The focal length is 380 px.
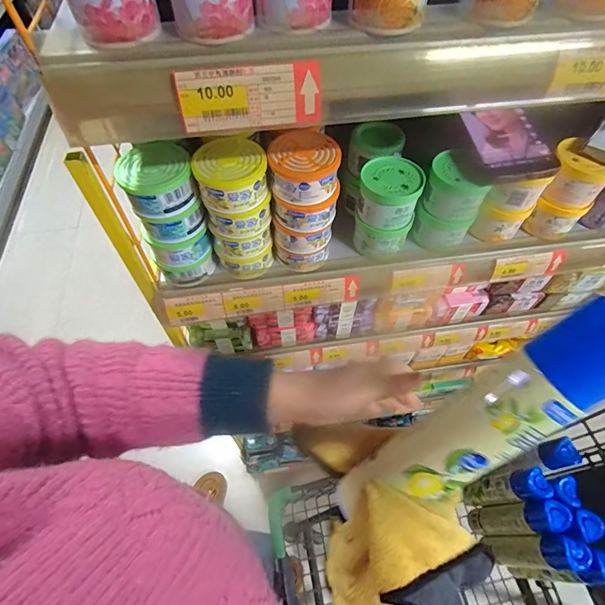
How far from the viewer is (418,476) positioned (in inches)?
10.63

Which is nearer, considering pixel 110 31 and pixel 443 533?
pixel 110 31

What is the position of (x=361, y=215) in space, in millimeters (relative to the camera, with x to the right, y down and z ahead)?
(65, -96, 424)

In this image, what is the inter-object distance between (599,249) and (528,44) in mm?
341

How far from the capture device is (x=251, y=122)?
0.877 ft

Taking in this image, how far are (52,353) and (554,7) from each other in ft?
1.447

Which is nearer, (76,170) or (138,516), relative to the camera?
(138,516)

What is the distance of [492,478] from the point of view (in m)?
0.744

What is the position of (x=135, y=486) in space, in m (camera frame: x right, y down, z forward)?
(-0.099, 0.109, 0.226)

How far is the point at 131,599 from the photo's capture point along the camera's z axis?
183mm

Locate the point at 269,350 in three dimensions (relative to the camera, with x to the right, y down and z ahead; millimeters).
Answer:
(-53, 79, 622)

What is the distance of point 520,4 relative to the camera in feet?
0.818

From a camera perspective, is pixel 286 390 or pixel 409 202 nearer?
pixel 286 390

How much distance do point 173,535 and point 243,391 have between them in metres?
0.117

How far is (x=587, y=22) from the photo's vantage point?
0.266 meters

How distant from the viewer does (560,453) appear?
700 mm

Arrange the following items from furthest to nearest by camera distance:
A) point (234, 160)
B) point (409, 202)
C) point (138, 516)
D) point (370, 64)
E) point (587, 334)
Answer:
point (409, 202)
point (234, 160)
point (370, 64)
point (587, 334)
point (138, 516)

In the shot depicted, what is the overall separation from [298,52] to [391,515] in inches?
12.63

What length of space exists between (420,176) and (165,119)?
26.0 centimetres

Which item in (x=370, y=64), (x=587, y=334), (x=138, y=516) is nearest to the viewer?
(x=138, y=516)

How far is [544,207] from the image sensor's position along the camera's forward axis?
1.450ft

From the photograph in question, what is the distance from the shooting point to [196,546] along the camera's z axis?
0.224m

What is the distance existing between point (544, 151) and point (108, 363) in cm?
45.5
